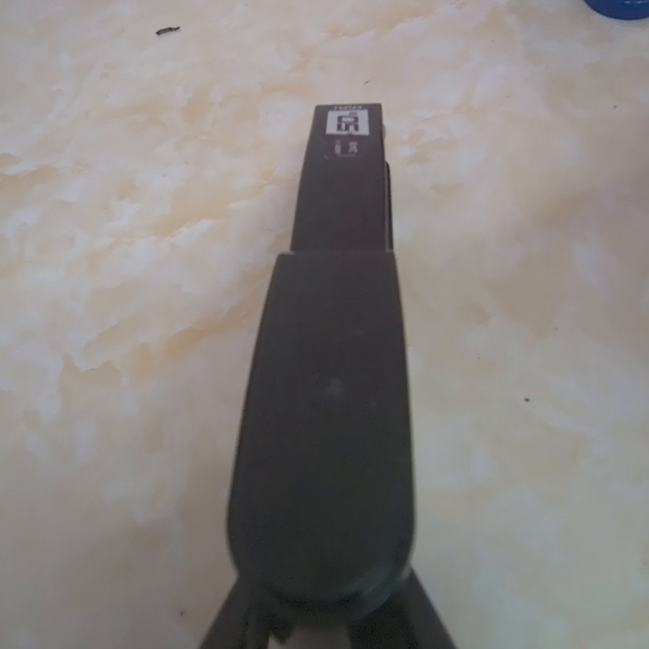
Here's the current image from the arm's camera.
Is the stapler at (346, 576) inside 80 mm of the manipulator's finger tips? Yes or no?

Yes.

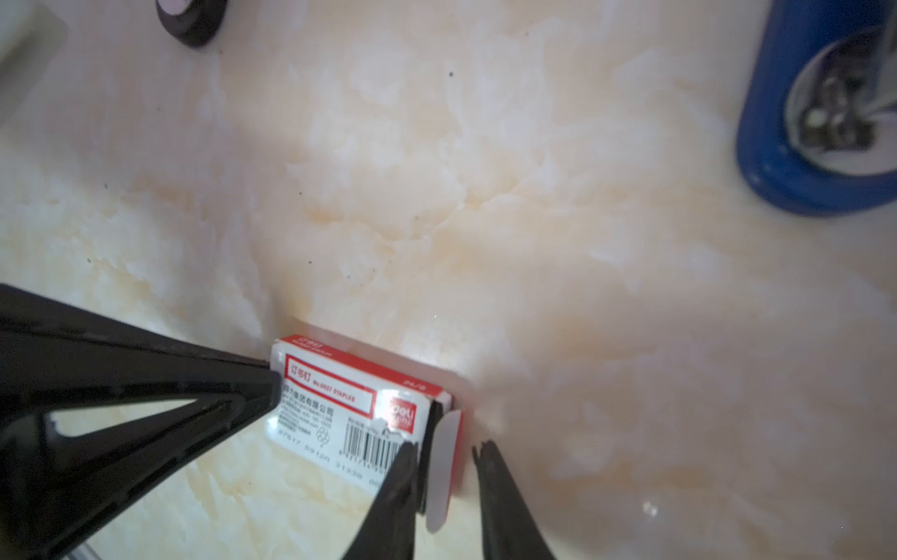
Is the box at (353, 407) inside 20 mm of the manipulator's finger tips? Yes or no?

No.

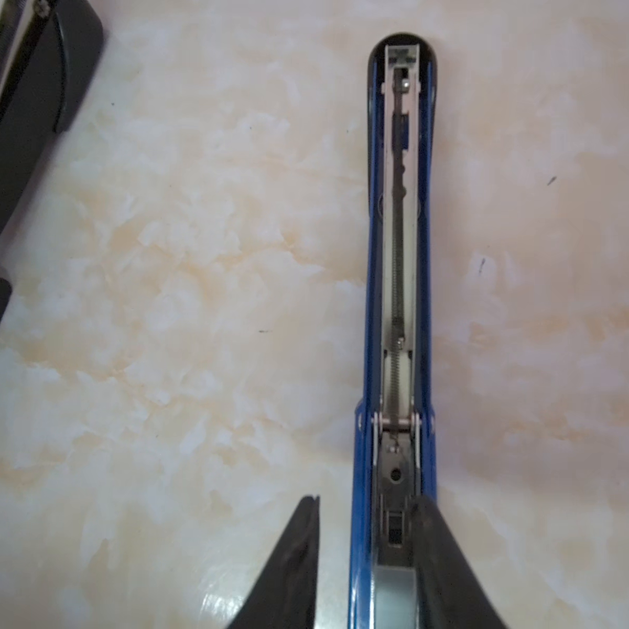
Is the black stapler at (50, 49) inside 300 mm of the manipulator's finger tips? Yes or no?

Yes.

